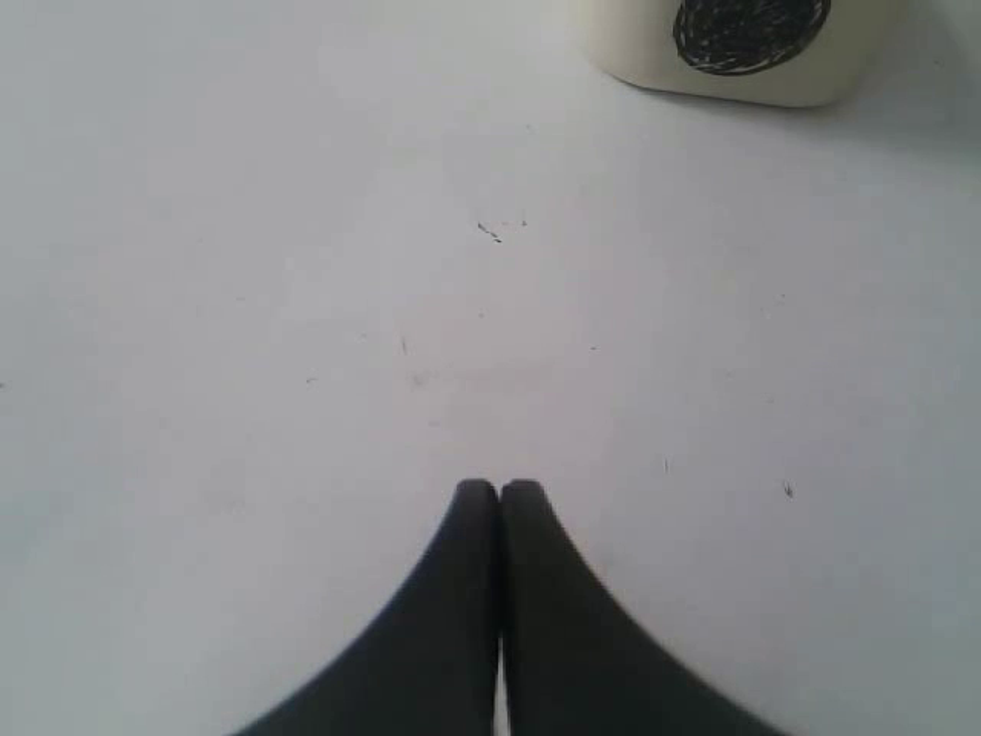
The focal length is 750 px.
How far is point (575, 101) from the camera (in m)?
0.381
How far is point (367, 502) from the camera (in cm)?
23.5
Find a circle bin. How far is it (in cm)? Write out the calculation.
Location: (738, 46)
Edge pixels: (587, 53), (872, 53)
Span in pixels = 872 - 587 = 285 px
True span ~ 13.8 cm
Distance from the camera = focal length * true span / span in pixels = 750 * 13.8 / 285 = 36.3 cm
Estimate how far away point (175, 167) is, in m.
0.317
